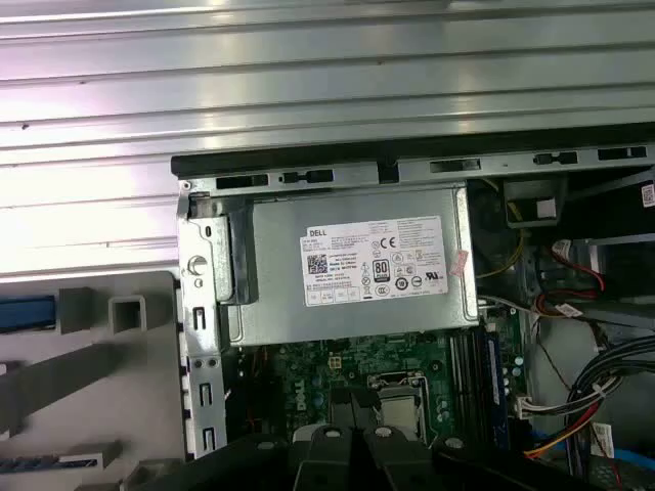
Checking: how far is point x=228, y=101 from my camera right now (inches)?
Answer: About 15.0 inches.
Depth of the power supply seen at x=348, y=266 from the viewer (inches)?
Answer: Looks like 8.6 inches.
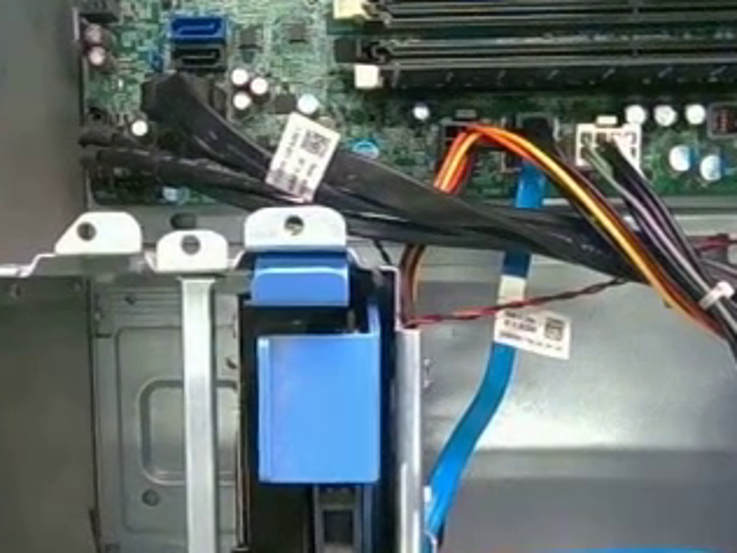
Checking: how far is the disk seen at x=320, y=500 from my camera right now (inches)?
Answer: About 6.5 inches.
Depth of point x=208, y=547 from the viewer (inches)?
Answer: Looks like 6.4 inches.
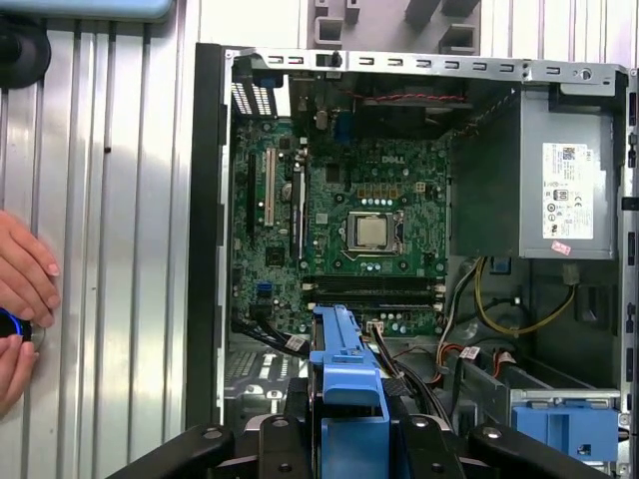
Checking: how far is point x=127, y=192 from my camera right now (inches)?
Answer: About 18.2 inches.
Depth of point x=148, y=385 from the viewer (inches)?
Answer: Looks like 18.1 inches.
